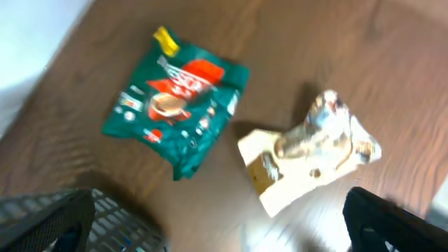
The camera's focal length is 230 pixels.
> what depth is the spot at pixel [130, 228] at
0.365 meters
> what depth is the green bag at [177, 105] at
0.378 meters
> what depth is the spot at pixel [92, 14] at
0.496 meters
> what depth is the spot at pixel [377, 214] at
0.075 meters
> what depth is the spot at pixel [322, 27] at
0.447 meters
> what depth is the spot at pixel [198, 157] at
0.389 meters
